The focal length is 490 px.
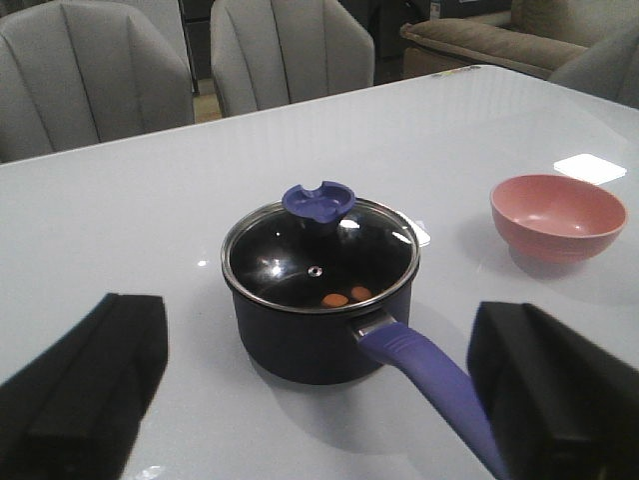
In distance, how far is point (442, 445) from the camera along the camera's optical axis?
0.36 metres

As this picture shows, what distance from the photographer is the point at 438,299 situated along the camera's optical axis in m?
0.49

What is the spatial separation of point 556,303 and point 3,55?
1242 millimetres

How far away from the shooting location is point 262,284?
0.39m

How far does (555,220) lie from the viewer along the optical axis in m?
0.57

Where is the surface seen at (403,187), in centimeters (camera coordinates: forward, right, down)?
(69.0, 11.8, -4.3)

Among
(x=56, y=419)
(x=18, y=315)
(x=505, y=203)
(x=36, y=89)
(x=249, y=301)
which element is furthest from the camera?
(x=36, y=89)

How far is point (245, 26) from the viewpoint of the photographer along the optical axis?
4.407 feet

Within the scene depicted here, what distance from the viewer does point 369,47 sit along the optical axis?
139.5 cm

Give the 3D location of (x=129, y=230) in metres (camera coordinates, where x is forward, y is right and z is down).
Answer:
(0.624, -0.242, 0.016)

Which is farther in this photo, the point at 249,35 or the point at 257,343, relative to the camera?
the point at 249,35

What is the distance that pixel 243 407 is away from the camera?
395mm

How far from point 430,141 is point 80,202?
1.794ft

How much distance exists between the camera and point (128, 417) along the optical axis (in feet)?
0.27

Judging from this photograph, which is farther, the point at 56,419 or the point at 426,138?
the point at 426,138

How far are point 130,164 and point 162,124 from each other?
551 millimetres

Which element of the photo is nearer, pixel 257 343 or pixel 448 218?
pixel 257 343

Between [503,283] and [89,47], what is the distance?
1.17 meters

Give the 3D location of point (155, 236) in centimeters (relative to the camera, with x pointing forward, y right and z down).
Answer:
(61.0, -20.5, 2.3)

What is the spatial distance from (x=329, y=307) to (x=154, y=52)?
108.9 centimetres

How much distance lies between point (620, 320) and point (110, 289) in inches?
19.98

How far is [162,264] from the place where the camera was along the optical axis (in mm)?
559

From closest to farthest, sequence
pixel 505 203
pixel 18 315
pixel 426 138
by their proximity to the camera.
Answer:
pixel 18 315 < pixel 505 203 < pixel 426 138
